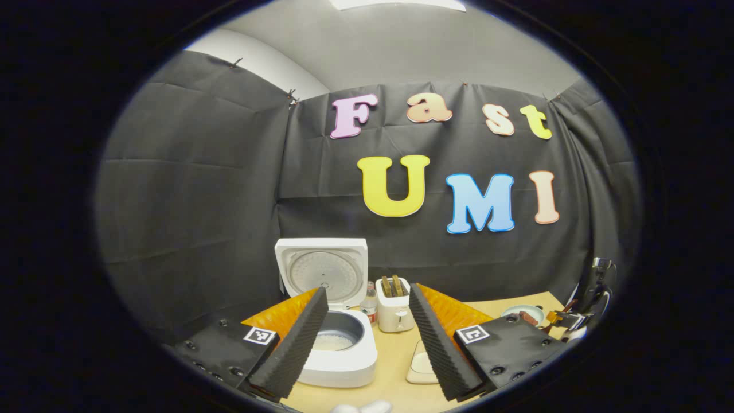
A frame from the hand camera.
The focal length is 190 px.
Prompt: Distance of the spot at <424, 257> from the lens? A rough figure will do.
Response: 35 inches.

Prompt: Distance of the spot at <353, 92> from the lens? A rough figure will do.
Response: 42 inches.

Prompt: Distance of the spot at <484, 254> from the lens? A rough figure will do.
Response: 31 inches.

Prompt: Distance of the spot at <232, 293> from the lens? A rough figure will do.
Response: 26 inches.

